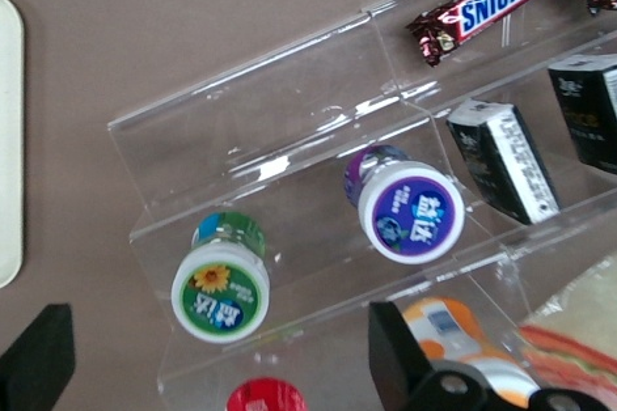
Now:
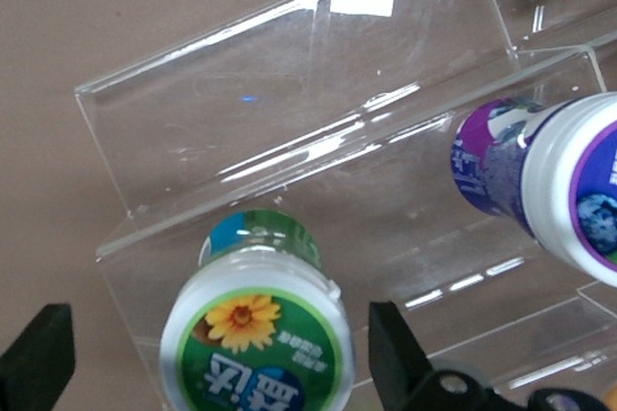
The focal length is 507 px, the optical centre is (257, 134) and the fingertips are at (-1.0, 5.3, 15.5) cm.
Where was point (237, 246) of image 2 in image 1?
[213, 237]
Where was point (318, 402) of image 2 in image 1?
[249, 317]
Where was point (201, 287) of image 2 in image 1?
[191, 261]
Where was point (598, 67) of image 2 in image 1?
[436, 126]
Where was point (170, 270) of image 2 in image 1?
[176, 245]
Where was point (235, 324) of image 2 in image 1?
[208, 279]
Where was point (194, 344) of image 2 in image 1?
[188, 289]
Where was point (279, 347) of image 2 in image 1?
[230, 290]
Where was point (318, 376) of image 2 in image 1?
[249, 304]
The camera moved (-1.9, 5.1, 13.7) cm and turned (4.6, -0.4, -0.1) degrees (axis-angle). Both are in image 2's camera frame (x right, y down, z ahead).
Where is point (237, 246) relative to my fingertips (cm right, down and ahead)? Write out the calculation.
In image 1: (213, 237)
Lens distortion: small
With the camera's turn undone = (213, 237) rotated by (-4.6, 0.4, 0.1) degrees = (216, 280)
Parallax in y = 280 - 246 = 34 px
Pixels from centre = 280 - 134 = 146 px
Depth = (focal length · move down - pixels from centre · move ahead) / parallax = (507 · 5.1 - 146 · 13.7) / 34 = (2585.7 - 2000.2) / 34 = 585.5 / 34 = 17.2 cm
Right of the camera = (x - centre x) · depth / focal length = (237 - 257) · 17.2 / 507 = -0.7 cm
Down from the camera = (y - centre y) · depth / focal length = (246 - 134) · 17.2 / 507 = 3.8 cm
From the fingertips = (right, down, depth) - fingertips = (-0.7, 3.8, 17.2) - (-1.0, 5.3, 15.5) = (0.3, -1.5, 1.7) cm
Between the fingers? no
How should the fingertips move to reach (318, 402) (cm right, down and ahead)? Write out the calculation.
In image 1: (249, 317)
Lens distortion: small
With the camera's turn undone = (249, 317) rotated by (-4.6, 0.4, 0.1) degrees = (252, 364)
Parallax in x = 252 - 318 = -66 px
Pixels from centre = 252 - 257 = -5 px
Depth = (focal length · move right - pixels from centre · move ahead) / parallax = (507 · (-1.9) - (-5) · 13.7) / (-66) = (-963.3 - (-68.5)) / (-66) = -894.8 / (-66) = 13.6 cm
Right of the camera = (x - centre x) · depth / focal length = (318 - 257) · 13.6 / 507 = 1.6 cm
Down from the camera = (y - centre y) · depth / focal length = (402 - 134) · 13.6 / 507 = 7.2 cm
From the fingertips = (right, down, depth) - fingertips = (1.6, 7.2, 13.6) - (-1.0, 5.3, 15.5) = (2.6, 1.9, -1.9) cm
Between the fingers? maybe
